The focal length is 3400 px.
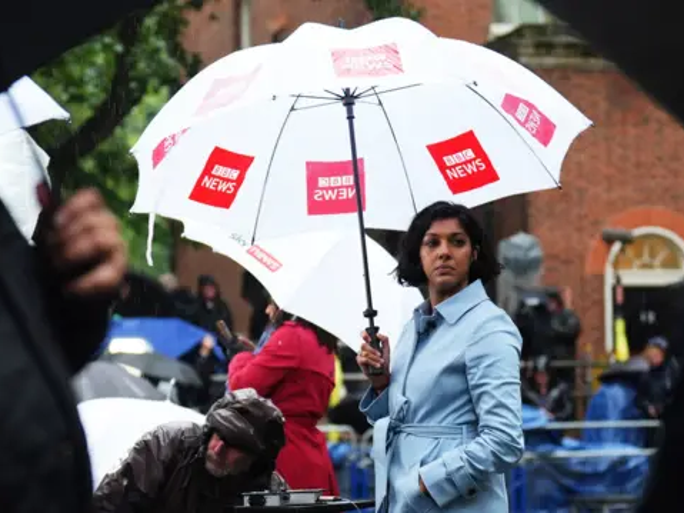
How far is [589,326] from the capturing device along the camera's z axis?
45233 millimetres

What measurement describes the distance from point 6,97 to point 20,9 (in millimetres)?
168

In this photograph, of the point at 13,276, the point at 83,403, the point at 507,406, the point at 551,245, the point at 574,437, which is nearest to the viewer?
the point at 13,276

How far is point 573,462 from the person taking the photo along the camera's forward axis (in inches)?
899

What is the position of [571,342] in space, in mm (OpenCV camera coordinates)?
(2269, 846, 33521)

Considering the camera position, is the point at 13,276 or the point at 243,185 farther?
the point at 243,185

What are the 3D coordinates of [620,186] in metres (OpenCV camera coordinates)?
(3.76, -0.94, 45.82)

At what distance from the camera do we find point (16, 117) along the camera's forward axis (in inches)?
137

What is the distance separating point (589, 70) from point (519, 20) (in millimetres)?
10031

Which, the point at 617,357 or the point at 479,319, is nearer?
the point at 479,319

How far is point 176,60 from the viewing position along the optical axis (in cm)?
3604

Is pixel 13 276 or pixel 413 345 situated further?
pixel 413 345

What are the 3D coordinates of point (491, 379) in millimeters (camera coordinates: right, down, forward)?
(463, 379, 10478)

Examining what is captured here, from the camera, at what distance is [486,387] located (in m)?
10.5

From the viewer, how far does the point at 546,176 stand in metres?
12.7

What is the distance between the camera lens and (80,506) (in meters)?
3.00

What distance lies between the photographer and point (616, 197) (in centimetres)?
4624

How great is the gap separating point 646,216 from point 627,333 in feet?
36.0

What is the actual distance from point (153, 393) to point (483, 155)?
576 cm

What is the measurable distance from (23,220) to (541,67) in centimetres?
3548

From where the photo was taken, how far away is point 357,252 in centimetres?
1467

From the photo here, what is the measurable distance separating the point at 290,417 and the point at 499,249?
25180mm

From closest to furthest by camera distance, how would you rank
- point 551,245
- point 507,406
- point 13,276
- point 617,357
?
1. point 13,276
2. point 507,406
3. point 617,357
4. point 551,245
